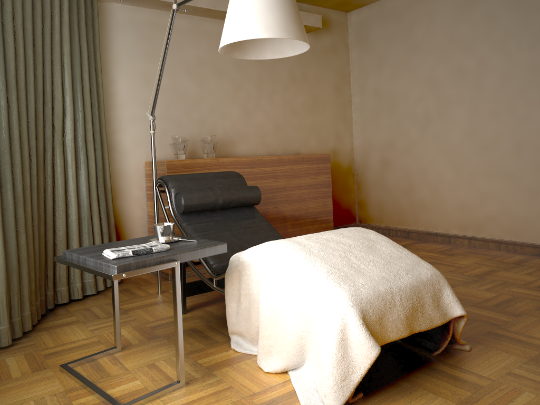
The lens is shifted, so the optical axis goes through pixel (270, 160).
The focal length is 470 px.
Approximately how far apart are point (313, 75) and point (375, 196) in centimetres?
147

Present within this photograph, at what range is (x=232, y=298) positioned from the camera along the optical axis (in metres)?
2.20

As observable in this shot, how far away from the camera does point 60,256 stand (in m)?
2.02

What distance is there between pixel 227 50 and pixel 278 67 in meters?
2.32

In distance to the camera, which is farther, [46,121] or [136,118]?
[136,118]

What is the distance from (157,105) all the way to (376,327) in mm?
2803

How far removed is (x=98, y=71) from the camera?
3.40 metres

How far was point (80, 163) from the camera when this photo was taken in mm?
3122

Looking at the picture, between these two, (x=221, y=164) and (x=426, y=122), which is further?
(x=426, y=122)

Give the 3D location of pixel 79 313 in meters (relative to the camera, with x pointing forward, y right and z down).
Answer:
(2.79, -1.14, 0.92)

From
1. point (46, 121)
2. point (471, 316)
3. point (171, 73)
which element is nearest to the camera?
point (471, 316)

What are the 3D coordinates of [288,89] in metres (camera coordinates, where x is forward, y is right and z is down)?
(4.73, 0.19, -0.72)

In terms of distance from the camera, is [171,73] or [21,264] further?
[171,73]

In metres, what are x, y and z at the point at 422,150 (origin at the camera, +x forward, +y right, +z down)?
(4.54, 1.49, -0.10)

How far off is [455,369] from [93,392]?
55.8 inches

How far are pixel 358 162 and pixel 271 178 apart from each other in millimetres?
1551

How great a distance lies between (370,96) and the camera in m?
5.04

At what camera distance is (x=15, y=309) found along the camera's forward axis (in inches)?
93.5

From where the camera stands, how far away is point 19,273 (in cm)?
246

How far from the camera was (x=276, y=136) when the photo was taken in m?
4.62

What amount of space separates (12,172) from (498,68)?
367 cm

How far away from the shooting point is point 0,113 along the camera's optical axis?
7.75 ft

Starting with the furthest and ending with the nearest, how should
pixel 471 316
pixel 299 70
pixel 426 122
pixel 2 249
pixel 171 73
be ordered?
pixel 299 70, pixel 426 122, pixel 171 73, pixel 471 316, pixel 2 249
